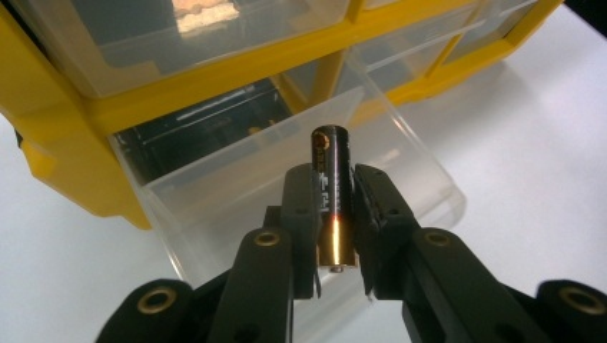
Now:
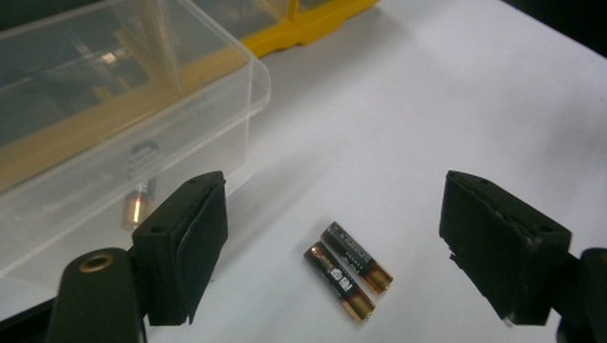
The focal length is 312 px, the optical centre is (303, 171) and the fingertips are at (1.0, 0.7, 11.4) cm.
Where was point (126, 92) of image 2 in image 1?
[280, 140]
